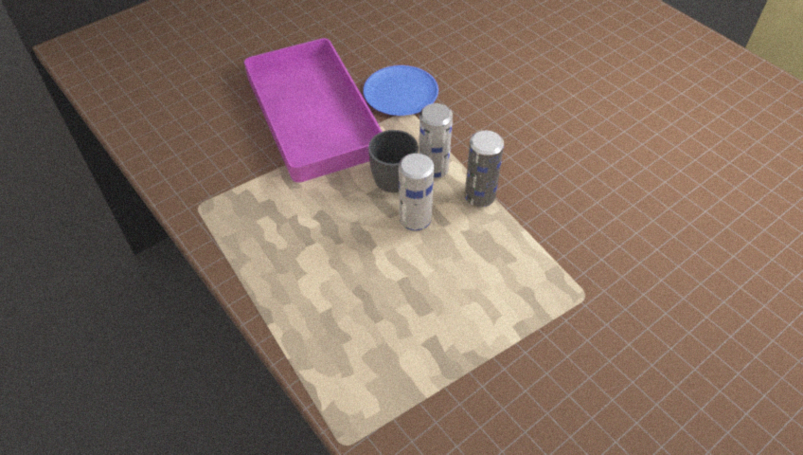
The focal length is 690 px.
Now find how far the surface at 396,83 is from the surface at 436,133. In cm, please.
28.5 cm
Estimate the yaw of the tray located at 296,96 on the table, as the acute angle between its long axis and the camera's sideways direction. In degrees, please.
67 degrees
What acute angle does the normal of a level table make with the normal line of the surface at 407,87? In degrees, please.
0 degrees
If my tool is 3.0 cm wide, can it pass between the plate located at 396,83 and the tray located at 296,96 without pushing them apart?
Nope
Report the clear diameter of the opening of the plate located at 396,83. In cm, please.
13.9 cm
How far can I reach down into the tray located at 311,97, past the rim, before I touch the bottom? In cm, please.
3.5 cm
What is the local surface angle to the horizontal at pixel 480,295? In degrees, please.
0 degrees
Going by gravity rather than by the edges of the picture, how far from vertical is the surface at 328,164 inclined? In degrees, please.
0 degrees
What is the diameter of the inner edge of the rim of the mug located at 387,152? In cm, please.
7.6 cm
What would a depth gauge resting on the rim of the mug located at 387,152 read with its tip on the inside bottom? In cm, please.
7.4 cm
